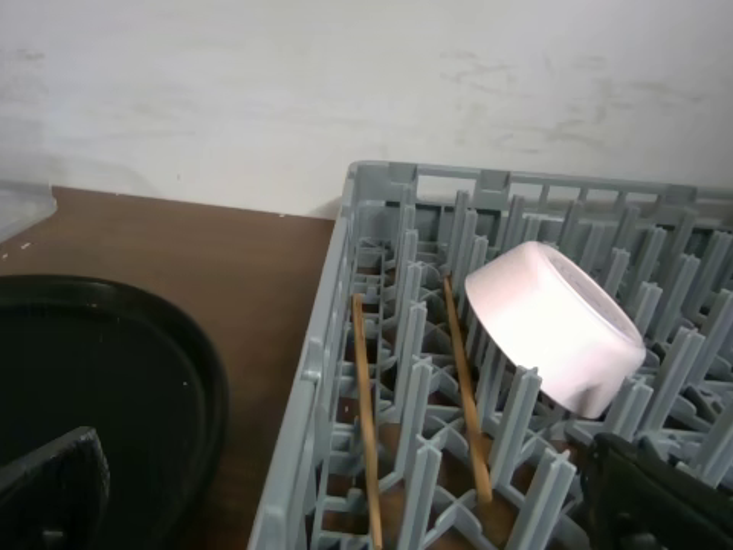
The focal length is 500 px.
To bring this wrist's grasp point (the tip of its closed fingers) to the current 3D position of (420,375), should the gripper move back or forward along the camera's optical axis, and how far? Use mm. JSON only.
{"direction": "forward", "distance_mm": 162}

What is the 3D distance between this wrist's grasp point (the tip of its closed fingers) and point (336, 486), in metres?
0.206

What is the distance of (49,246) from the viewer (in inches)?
20.88

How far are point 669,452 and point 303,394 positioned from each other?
25.6cm

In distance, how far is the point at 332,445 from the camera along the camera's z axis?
299 mm

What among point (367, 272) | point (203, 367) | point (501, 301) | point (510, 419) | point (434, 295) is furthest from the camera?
point (367, 272)

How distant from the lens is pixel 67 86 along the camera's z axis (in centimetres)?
61.9

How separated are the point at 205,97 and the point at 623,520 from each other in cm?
62.8

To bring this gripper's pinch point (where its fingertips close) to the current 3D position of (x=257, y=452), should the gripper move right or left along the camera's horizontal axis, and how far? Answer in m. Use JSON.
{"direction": "left", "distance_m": 0.064}

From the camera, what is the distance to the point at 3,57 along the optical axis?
0.612 meters

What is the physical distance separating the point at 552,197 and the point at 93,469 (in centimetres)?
53.0

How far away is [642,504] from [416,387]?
18.5cm

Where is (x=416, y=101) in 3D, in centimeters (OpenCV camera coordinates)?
(5.6, -19.8, 56.9)

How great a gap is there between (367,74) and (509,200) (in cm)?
21.4

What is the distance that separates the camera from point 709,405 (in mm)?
362

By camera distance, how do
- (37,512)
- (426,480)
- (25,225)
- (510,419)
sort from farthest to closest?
(25,225)
(510,419)
(426,480)
(37,512)

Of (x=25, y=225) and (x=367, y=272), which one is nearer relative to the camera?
(x=367, y=272)

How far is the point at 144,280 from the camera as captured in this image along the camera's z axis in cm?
48.5

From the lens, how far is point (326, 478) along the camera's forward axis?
10.83 inches

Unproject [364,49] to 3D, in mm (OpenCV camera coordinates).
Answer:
(-3, -251, 550)

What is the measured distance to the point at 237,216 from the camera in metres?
0.645

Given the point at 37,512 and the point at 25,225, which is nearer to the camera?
the point at 37,512

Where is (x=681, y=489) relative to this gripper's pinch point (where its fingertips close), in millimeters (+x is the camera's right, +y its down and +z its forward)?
(50, -5, -24)

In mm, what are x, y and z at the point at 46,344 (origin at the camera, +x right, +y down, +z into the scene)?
(-260, 56, 385)

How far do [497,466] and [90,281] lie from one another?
0.371 m

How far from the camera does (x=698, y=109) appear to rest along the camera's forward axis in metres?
0.529

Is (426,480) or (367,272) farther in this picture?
(367,272)
